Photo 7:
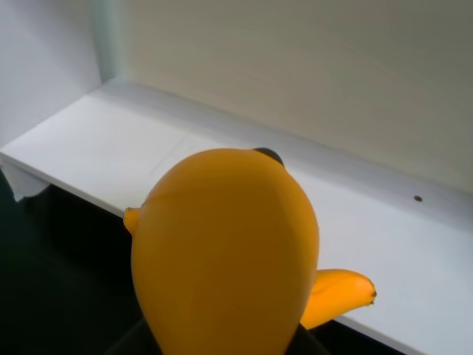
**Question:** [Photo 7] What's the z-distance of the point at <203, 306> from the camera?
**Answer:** 2.5 inches.

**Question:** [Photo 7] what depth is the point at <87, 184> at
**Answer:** 12.0 inches.

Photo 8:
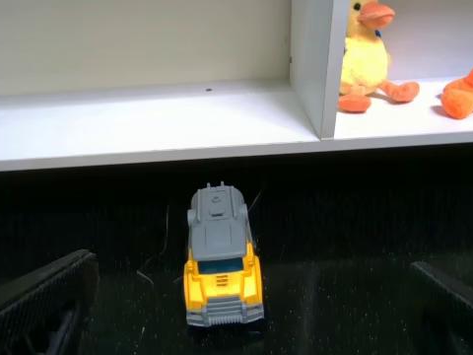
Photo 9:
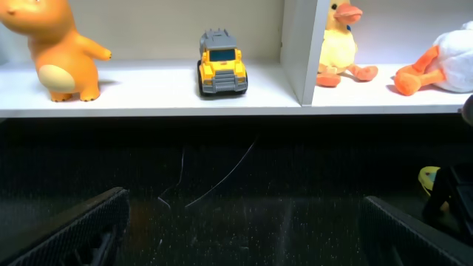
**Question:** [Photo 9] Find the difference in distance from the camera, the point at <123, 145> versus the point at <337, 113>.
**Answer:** 3.6 inches.

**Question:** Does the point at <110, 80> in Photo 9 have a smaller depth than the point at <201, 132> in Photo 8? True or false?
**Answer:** False.

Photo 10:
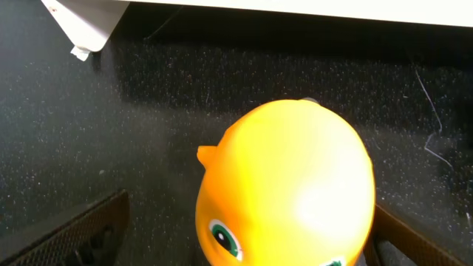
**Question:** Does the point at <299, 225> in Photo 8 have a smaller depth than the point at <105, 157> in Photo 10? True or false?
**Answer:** False.

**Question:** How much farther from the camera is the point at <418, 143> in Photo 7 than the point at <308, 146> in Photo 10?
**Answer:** 10.4 inches.

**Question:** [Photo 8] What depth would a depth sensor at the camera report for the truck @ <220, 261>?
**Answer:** 8.9 inches.

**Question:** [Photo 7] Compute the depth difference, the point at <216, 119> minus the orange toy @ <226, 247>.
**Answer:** 13.4 inches.

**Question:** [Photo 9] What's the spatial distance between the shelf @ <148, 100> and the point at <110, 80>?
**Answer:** 4.3 inches.

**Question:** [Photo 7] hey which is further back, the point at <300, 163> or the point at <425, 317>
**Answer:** The point at <300, 163>.

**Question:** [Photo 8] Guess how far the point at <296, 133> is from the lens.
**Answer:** 12.1 inches.

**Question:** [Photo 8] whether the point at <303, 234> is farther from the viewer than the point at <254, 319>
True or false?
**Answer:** True.

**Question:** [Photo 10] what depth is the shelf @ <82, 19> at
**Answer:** 10.1 inches.

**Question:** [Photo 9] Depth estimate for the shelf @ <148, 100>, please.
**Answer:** 12.3 inches.

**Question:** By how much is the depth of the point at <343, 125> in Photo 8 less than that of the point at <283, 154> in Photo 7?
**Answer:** 2.1 inches.

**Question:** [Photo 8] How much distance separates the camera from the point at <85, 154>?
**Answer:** 11.7 inches.

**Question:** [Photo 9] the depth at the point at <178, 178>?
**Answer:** 12.7 inches.

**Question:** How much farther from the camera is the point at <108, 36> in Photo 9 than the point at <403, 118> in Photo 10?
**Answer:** 8.1 inches.

